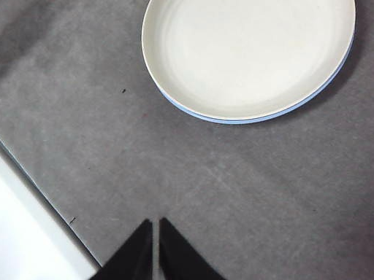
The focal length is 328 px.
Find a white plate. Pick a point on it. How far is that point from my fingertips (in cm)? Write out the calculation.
Where the fingertips would meet: at (157, 229), depth ≈ 12.3 cm
White plate: at (249, 44), depth ≈ 34.1 cm
Forward = object depth − fingertip depth = 34.1 − 12.3 = 21.8 cm
Right of the fingertips ≈ 9.7 cm
Down from the fingertips ≈ -14.0 cm
Total distance = √(forward² + right² + down²) = √(21.8² + 9.7² + (-14.0)²) = 27.7 cm
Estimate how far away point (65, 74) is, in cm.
41.9
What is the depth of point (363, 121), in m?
0.293
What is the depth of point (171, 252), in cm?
9.4
